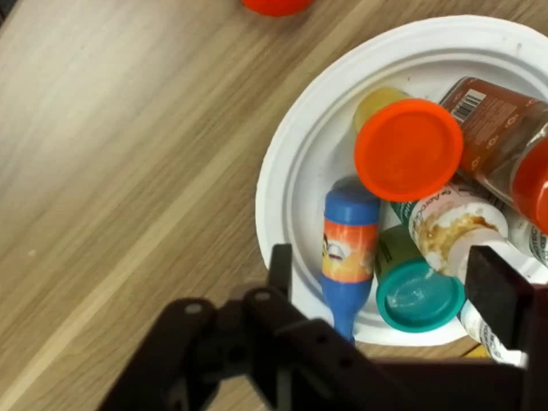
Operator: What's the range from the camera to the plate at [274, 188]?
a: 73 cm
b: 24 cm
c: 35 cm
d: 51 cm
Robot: b
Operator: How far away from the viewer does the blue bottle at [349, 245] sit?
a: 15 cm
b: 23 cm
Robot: b
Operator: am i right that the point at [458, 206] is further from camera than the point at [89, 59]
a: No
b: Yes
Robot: a
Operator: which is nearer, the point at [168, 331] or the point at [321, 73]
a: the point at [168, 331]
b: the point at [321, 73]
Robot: a
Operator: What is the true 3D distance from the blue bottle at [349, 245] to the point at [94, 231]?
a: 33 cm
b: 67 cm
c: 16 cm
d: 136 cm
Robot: c
